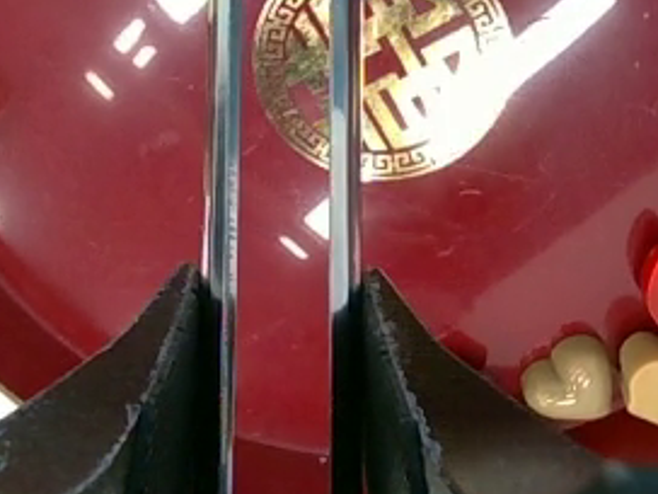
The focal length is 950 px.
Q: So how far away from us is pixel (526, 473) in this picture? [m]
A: Close to 0.073 m.
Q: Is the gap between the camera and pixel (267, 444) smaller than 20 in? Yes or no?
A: yes
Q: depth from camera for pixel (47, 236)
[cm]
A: Somewhere near 28.8 cm.
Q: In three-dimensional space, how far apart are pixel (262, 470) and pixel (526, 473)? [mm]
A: Close to 255 mm.
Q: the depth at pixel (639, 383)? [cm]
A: Depth: 28.4 cm.
